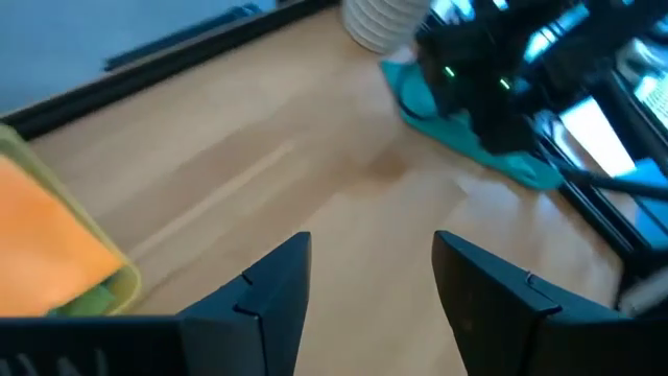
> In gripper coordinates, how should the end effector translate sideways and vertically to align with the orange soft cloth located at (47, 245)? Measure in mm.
Shift 229 millimeters left and 69 millimeters down.
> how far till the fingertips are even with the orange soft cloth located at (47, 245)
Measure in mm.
126 millimeters or so.
